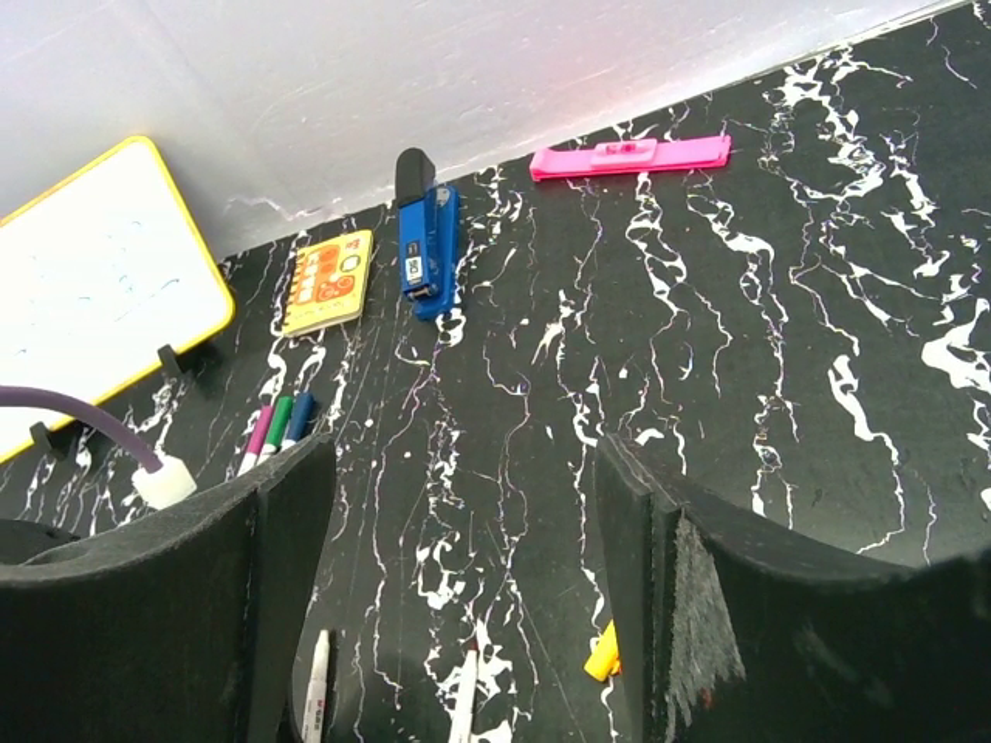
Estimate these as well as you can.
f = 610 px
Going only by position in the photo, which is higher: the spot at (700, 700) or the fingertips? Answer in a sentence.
In the photo, the fingertips appear higher than the spot at (700, 700).

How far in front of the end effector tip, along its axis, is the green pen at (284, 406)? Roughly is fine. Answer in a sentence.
The green pen at (284, 406) is 8 inches ahead.

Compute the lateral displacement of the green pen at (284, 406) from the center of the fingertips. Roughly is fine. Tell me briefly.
Best guess: 6 inches left.

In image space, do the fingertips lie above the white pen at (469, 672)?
Yep.

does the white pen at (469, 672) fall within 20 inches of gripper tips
yep

